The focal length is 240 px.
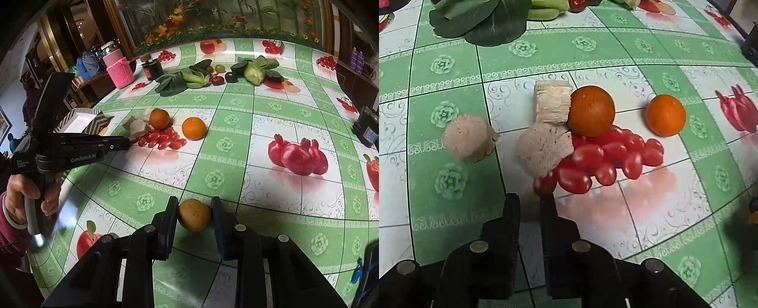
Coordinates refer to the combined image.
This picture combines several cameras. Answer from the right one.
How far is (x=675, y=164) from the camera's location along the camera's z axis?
163mm

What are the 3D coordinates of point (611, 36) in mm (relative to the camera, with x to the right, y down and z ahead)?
(48, -118, 221)

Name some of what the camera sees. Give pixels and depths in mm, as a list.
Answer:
- beige chunk (544, 148): 132 mm

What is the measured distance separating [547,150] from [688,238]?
0.111 m

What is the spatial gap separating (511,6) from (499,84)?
0.261 feet

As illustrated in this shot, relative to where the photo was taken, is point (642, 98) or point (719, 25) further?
point (719, 25)

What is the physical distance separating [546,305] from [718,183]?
0.504ft

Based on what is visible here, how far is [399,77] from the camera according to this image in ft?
0.493

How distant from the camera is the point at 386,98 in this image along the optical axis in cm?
13.9

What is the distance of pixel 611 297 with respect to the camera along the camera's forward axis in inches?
2.33

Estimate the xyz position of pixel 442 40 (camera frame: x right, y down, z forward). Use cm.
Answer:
(-11.1, -10.4, 17.7)

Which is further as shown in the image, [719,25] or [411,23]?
[719,25]

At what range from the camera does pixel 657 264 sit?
0.072m

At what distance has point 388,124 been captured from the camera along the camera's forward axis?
13.2 centimetres

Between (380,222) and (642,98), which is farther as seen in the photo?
(642,98)

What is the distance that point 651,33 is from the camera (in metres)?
0.243

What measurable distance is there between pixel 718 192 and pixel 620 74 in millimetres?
127

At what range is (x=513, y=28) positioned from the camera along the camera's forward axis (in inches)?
7.51
